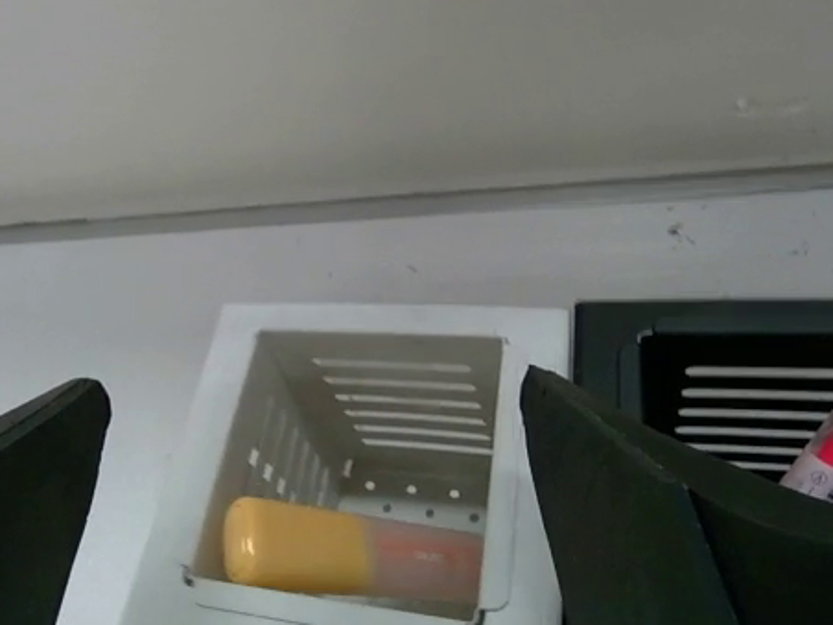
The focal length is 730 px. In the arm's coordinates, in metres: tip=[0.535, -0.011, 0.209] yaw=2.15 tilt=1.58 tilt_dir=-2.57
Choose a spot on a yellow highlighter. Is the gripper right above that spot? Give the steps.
Yellow highlighter: pixel (292, 548)
Spot straight below the gripper: (399, 544)
Gap right in the image ≈ -0.025 m
Gap up in the image ≈ -0.007 m
Image right, in the arm's axes = (cos(yaw), sin(yaw)) = (cos(2.15), sin(2.15)) = (-0.547, 0.837)
Image up, in the arm's axes = (-sin(yaw), cos(yaw)) = (-0.837, -0.547)
Move = gap right × image right + gap up × image up = -0.025 × (-0.547, 0.837) + (-0.007) × (-0.837, -0.547) = (0.020, -0.017) m
New position = tip + move = (0.535, -0.011) + (0.020, -0.017) = (0.555, -0.028) m
Length of the move = √(0.020² + (-0.017)²) = 0.026 m
Lined up (within 0.02 m)? 0.026 ≥ 0.02, so no
